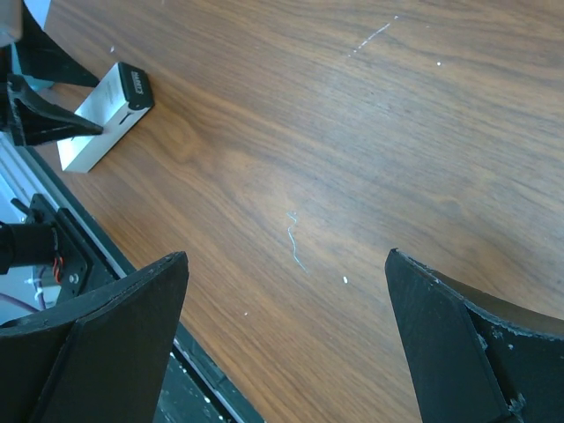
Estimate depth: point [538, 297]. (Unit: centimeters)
21.2
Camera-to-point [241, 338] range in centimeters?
34.0
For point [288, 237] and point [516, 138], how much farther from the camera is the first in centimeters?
9.2
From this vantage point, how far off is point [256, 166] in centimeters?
33.2
